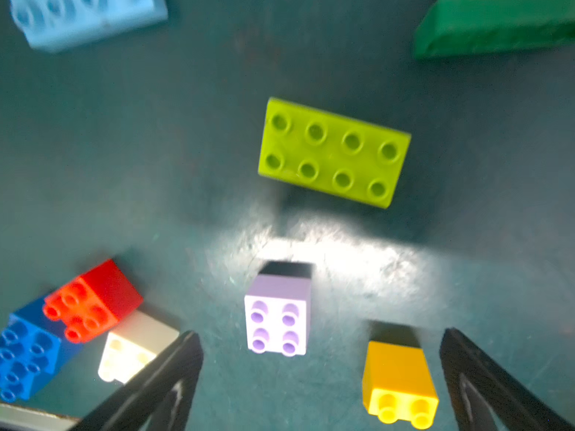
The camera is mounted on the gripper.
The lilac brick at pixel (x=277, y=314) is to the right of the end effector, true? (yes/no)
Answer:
No
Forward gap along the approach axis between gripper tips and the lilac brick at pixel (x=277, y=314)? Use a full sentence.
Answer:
The fingertips would come level with the lilac brick at pixel (x=277, y=314) after a forward move of 3.0 centimetres.
